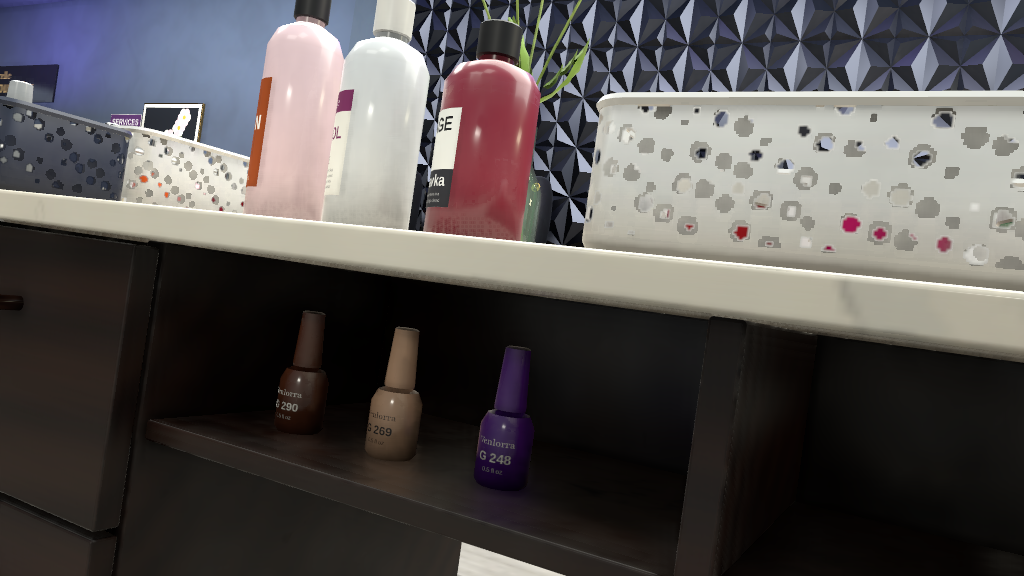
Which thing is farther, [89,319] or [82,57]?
[82,57]

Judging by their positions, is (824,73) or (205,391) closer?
(205,391)

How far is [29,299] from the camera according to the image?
520 millimetres

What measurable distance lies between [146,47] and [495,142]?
23.947 ft

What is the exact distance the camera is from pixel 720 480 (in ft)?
1.05

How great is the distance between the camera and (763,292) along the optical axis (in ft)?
0.92

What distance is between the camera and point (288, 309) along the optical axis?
588 millimetres

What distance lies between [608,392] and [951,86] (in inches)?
154.04

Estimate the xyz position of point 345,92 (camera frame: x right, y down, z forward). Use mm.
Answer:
(-112, -131, 525)

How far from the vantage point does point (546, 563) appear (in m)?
0.35

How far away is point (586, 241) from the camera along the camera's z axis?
0.35 metres

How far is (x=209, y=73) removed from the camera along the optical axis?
20.742ft

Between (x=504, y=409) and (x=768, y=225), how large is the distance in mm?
196

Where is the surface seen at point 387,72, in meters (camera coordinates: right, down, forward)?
(-0.083, -0.143, 0.517)

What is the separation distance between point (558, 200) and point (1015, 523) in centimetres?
431.2

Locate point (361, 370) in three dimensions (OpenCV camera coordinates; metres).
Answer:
(-0.129, 0.071, 0.671)

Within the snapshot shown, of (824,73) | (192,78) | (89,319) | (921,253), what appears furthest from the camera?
(192,78)

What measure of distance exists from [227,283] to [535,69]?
4544mm

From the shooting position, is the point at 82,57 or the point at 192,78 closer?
the point at 192,78

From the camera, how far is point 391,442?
46.9 cm

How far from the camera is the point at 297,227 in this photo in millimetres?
389

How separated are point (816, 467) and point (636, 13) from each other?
174.77 inches

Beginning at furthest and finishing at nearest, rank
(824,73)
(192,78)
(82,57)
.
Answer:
1. (82,57)
2. (192,78)
3. (824,73)
